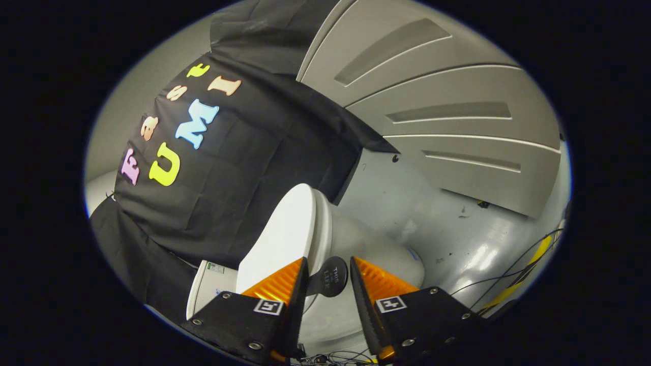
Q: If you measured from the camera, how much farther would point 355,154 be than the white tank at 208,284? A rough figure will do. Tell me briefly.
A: The gap is 0.92 metres.
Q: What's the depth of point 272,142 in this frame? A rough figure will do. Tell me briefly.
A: Maybe 1.02 metres.
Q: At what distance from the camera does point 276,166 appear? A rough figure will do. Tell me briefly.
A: Looks like 1.04 metres.
